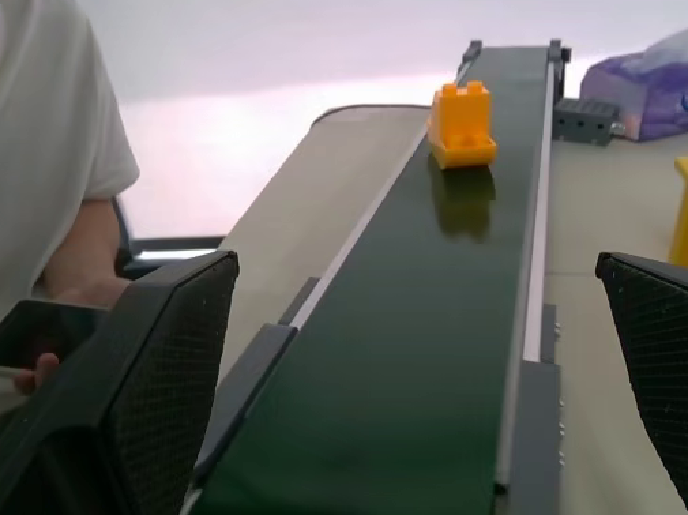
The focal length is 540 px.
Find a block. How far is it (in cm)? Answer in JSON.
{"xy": [458, 127], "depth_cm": 33.6}
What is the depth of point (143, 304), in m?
0.07
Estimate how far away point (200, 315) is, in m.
0.08
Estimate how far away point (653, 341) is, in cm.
8.5
